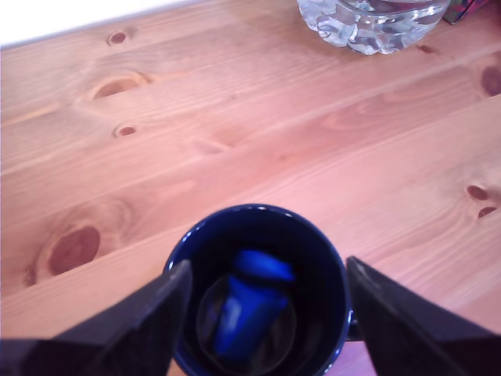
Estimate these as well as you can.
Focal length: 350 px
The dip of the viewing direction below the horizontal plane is 61°.
